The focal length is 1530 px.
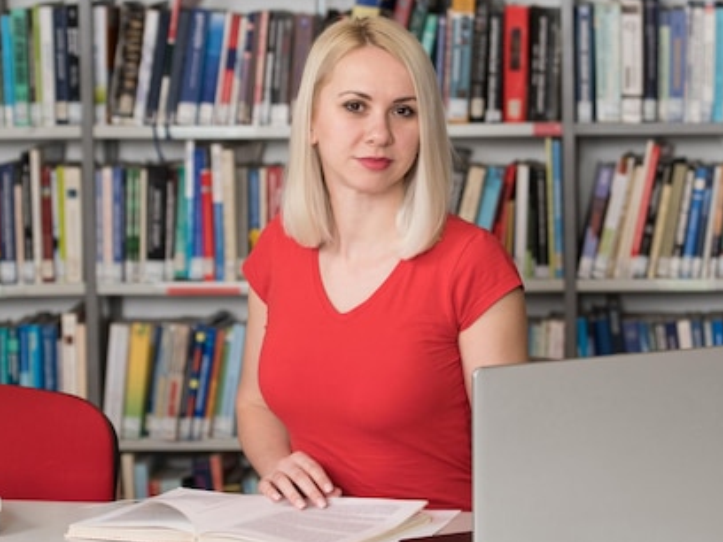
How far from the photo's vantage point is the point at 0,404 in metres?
2.21

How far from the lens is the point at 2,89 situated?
3.48 meters

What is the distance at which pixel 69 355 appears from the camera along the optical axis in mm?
3563

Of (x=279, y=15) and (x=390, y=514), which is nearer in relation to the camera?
(x=390, y=514)

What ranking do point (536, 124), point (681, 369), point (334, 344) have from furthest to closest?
point (536, 124)
point (334, 344)
point (681, 369)

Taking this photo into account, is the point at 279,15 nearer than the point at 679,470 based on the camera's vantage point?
No

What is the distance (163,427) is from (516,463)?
83.7 inches

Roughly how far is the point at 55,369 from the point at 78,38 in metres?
0.77

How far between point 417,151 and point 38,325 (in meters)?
1.58

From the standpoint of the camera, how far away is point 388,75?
2.25 meters

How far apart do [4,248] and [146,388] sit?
46 centimetres

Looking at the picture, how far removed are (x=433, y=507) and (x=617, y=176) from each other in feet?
5.24

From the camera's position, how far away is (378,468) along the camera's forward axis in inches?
86.1

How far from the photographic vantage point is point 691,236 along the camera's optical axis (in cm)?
346

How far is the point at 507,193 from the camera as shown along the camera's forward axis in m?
3.47

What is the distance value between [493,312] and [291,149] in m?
0.42

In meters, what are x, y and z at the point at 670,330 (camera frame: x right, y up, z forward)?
(0.71, -0.14, 3.52)

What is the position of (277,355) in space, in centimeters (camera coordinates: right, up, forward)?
(-12, -12, 225)

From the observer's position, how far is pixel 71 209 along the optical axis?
3.51 m

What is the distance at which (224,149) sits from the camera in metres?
3.51

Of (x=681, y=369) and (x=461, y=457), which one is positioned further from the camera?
(x=461, y=457)

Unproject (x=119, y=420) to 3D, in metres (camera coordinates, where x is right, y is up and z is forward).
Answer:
(-0.56, -0.35, 3.56)

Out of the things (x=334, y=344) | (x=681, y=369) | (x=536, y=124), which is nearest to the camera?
(x=681, y=369)
